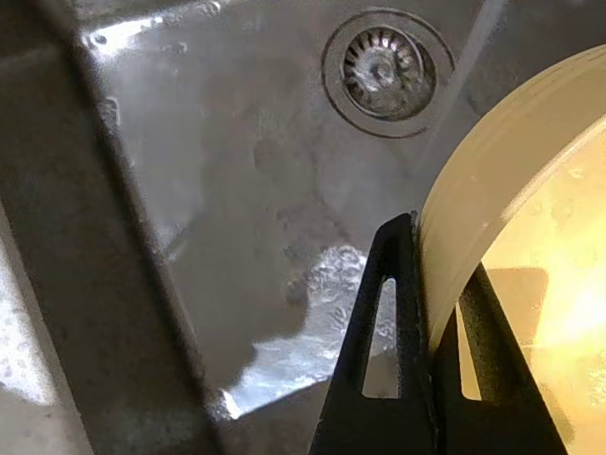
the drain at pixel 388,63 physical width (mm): 103
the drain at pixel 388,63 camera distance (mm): 473
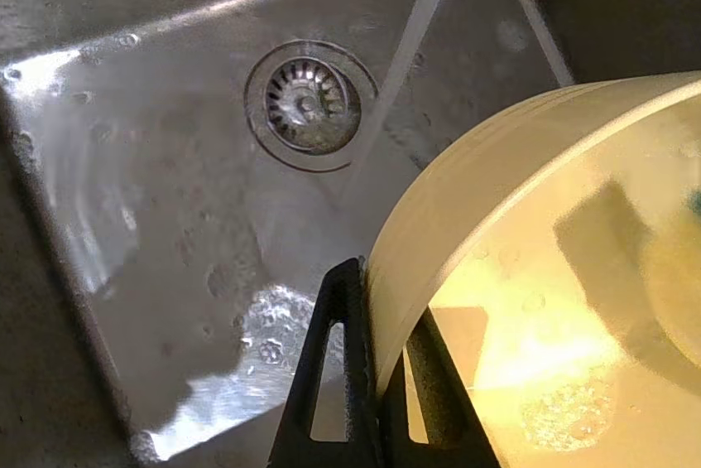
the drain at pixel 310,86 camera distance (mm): 461
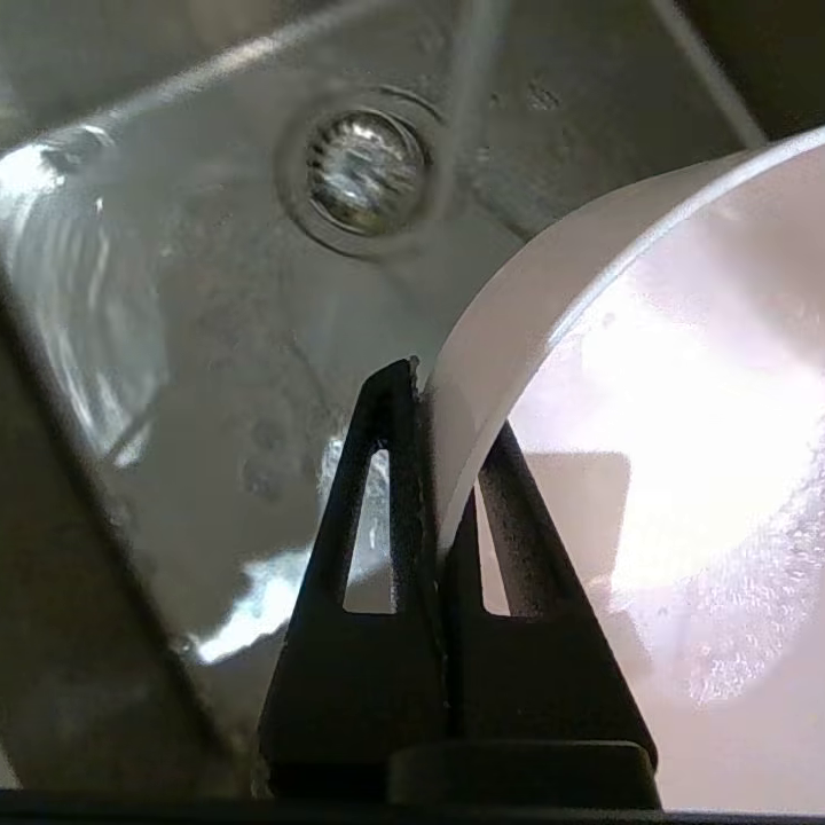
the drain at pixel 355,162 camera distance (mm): 472
